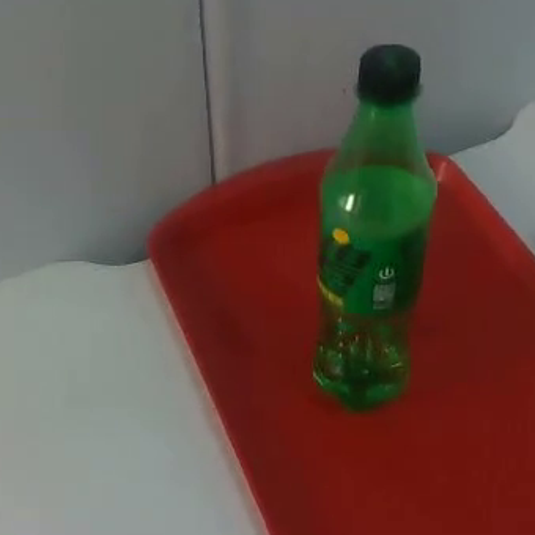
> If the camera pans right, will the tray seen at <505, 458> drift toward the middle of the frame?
Yes
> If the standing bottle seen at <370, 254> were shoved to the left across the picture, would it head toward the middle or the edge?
The middle
